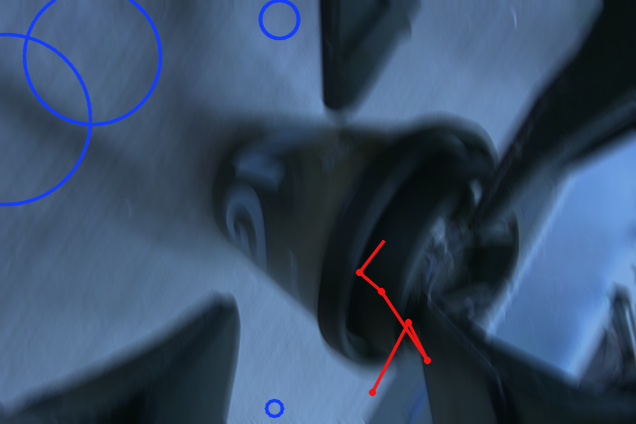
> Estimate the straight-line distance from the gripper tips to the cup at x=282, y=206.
That's about 3.7 cm.
